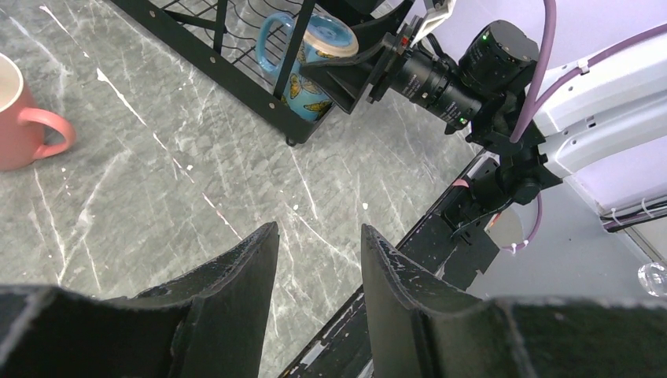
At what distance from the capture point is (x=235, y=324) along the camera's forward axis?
0.08 meters

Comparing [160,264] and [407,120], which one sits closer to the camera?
[160,264]

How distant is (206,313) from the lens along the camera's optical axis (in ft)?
0.20

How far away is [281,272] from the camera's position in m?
0.41

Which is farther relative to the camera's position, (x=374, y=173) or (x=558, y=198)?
(x=558, y=198)

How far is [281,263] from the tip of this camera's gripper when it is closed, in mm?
282

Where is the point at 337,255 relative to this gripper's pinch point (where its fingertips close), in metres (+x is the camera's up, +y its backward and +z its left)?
(-0.067, -0.300, -0.012)

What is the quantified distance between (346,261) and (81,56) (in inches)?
16.96

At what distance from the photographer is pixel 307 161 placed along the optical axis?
49.4 cm

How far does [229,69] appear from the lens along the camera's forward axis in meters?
0.43

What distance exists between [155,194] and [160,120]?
103 mm

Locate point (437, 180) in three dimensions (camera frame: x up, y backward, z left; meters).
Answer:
(0.018, -0.581, -0.180)

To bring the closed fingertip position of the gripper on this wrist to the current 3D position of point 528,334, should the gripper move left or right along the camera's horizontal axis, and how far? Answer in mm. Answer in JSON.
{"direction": "right", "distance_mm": 25}

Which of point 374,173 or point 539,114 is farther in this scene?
point 374,173

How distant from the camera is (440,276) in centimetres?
49.4

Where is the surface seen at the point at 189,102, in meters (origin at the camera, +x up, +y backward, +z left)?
(0.120, -0.460, 0.194)

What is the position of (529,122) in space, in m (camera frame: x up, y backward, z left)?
(0.078, -0.384, -0.225)

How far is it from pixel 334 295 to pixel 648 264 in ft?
2.36

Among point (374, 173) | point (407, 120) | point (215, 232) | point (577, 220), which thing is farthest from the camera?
point (577, 220)

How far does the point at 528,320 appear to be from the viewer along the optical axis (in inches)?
1.28

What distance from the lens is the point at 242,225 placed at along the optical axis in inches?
16.44

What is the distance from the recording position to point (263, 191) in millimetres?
447

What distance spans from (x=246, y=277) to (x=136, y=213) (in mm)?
348

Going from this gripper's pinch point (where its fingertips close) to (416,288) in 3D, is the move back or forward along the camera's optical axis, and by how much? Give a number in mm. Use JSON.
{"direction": "back", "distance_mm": 70}

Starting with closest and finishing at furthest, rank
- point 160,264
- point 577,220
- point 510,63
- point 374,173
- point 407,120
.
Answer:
1. point 510,63
2. point 160,264
3. point 374,173
4. point 407,120
5. point 577,220

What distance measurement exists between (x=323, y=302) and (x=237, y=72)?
308mm

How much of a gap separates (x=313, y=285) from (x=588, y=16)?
0.66 m
